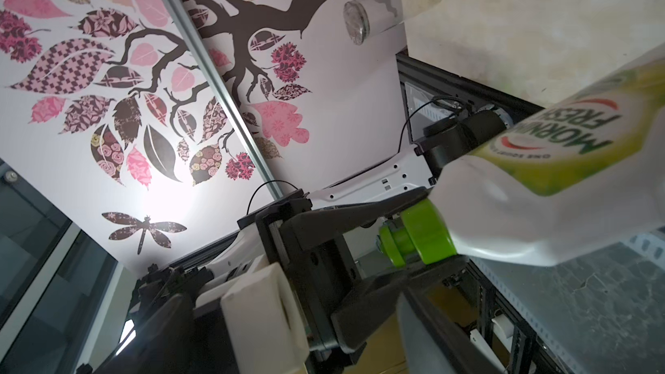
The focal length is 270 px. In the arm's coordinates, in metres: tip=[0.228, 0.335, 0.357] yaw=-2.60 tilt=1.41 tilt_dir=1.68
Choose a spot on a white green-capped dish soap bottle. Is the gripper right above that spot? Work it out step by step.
White green-capped dish soap bottle: pixel (582, 177)
Spot straight below the gripper: (297, 309)
Gap right in the picture ≈ 0.001 m
Gap up in the picture ≈ -0.012 m (measured parallel to the ground, though from here the point appears above the landing spot)
Picture right, in the arm's axes = (cos(yaw), sin(yaw)) = (cos(-2.60), sin(-2.60)) = (-0.857, -0.516)
Picture up, in the arm's axes = (-sin(yaw), cos(yaw)) = (0.516, -0.857)
Move = gap right × picture right + gap up × picture up = 0.001 × (-0.857, -0.516) + (-0.012) × (0.516, -0.857) = (-0.007, 0.010) m
Goal = tip + move = (0.228, 0.335) + (-0.007, 0.010) = (0.221, 0.345) m
Distance to move = √((-0.007)² + 0.010²) = 0.012 m
Lined up (within 0.02 m)? 0.012 < 0.02, so yes
